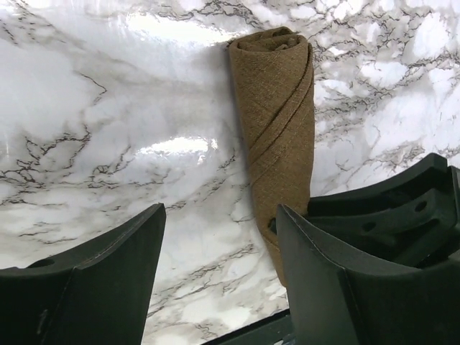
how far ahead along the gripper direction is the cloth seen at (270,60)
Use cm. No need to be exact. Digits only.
7

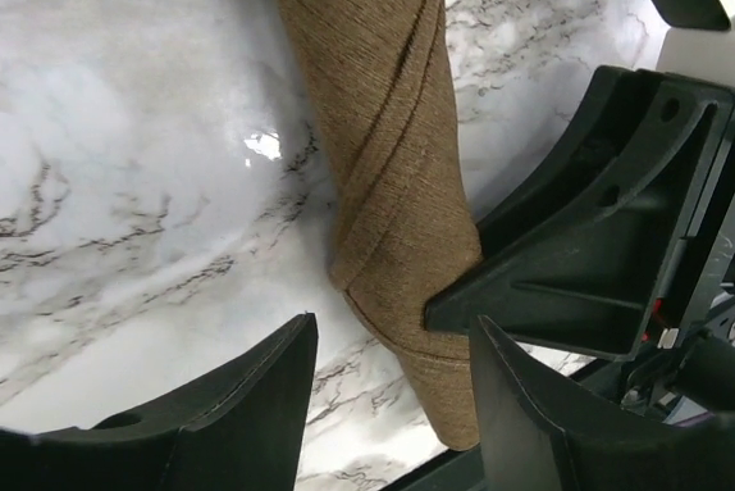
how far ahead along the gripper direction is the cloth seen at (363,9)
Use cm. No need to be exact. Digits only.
5

